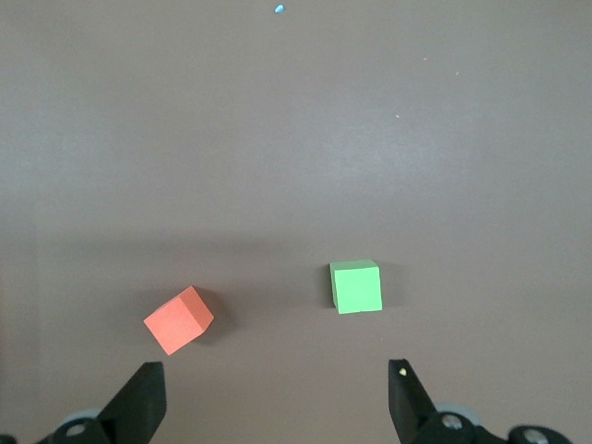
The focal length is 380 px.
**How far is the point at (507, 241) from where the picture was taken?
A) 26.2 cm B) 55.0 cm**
B) 55.0 cm

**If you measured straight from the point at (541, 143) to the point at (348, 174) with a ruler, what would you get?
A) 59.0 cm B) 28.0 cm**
B) 28.0 cm

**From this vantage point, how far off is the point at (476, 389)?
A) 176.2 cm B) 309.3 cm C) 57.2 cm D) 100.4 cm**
C) 57.2 cm

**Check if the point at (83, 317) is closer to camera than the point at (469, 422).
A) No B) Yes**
A) No

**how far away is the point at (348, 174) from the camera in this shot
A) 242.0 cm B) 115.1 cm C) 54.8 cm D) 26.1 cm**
C) 54.8 cm

